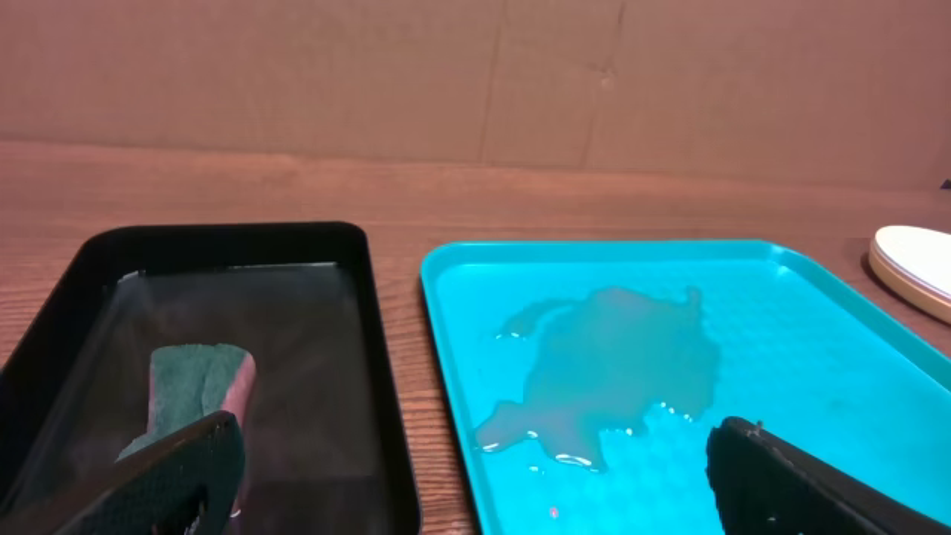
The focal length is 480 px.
<question>Still short of the black tray at (x=256, y=287) after the jaws advance 10 cm straight ahead?</question>
<answer>Yes.</answer>
<question>What's the horizontal offset of the black tray at (x=256, y=287) from the tool tip in this view? (in centimetres) Reply in plain English.</question>
<answer>Close to 16.8 cm to the left.</answer>
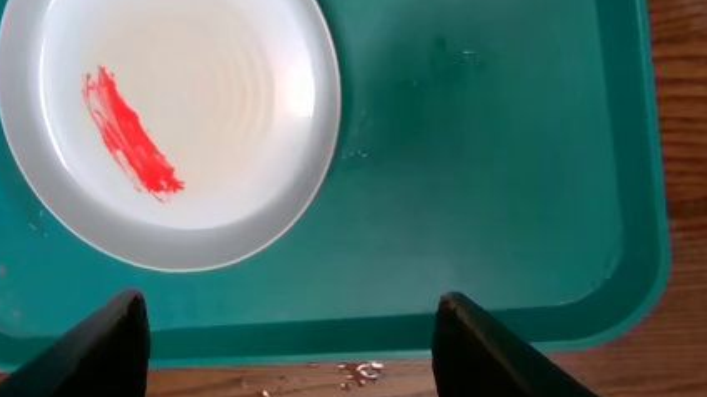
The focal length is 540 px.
<question>Still short of the white plate at (x=165, y=49) after the jaws advance 40 cm straight ahead?</question>
<answer>No.</answer>
<question>What's the horizontal offset of the white plate at (x=165, y=49) from the tool tip in this view? (in centimetres) Reply in plain English.</question>
<answer>Close to 6.5 cm to the left.</answer>
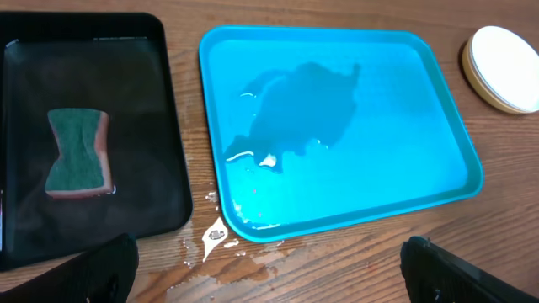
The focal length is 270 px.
<question>Still short of the black tray at (x=85, y=60) after the jaws advance 20 cm straight ahead?</question>
<answer>Yes.</answer>
<question>What's the horizontal offset of the black tray at (x=85, y=60) from the tool tip in this view? (in centimetres) Reply in plain English.</question>
<answer>Close to 23.1 cm to the left.</answer>
